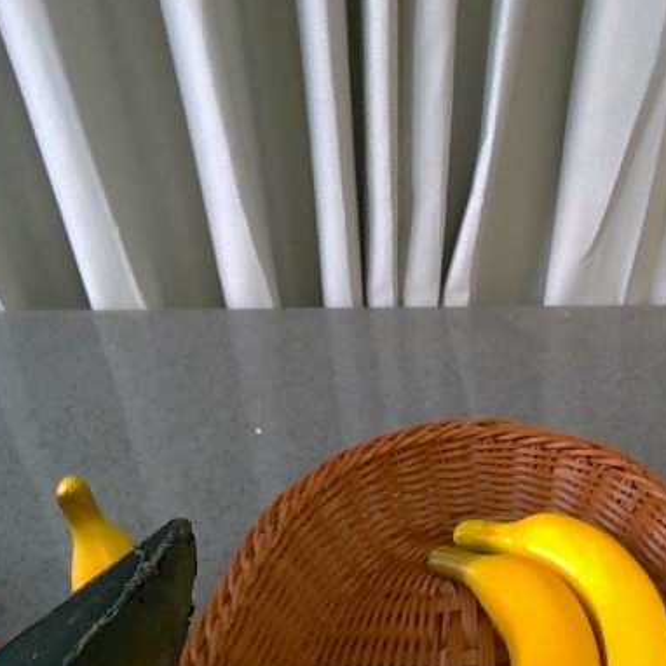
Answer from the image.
**Question:** Should the end effector go left or right so it's aligned with the basket at (321, 659)?
**Answer:** left

**Question:** Please tell me the depth of the basket at (321, 659) as seen from the camera. (in inches)
**Answer:** 13.3

**Question:** Wrist camera view: which way, up or down, to aim the gripper at the basket at (321, 659)?
**Answer:** down

